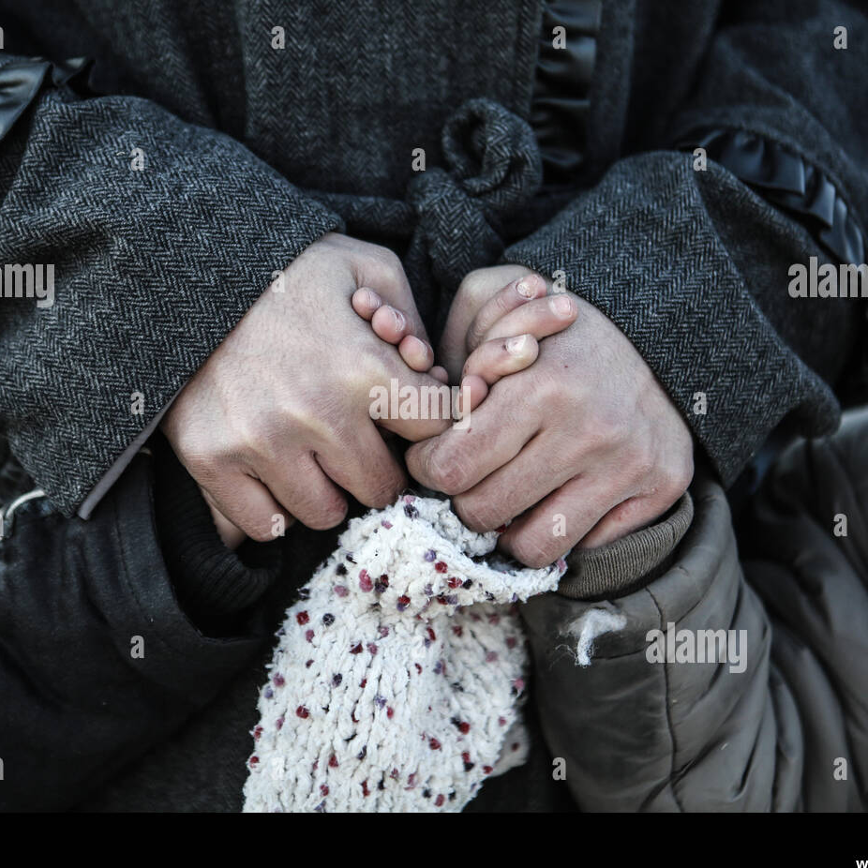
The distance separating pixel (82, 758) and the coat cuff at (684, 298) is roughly 26 centimetres.
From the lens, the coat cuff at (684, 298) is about 47 centimetres away.
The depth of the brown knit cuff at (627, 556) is 47 centimetres.
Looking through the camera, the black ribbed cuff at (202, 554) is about 46 centimetres away.
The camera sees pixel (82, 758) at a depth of 48 centimetres.
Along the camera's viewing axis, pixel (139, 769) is 50 centimetres out.
